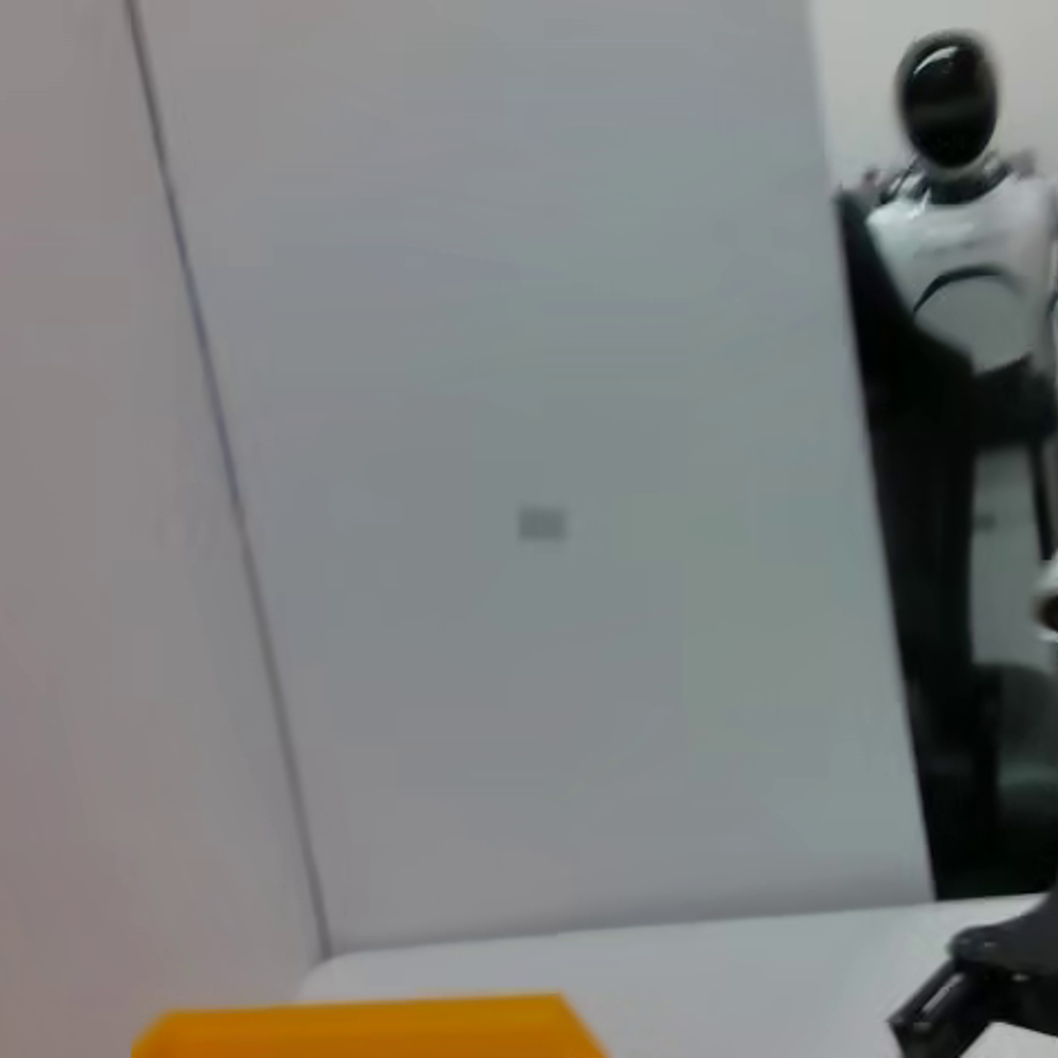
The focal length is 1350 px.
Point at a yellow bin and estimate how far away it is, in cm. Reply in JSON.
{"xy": [525, 1025], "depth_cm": 53.2}
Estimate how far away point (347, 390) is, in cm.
84.0
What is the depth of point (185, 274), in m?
0.84
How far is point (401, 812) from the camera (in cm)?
88.3
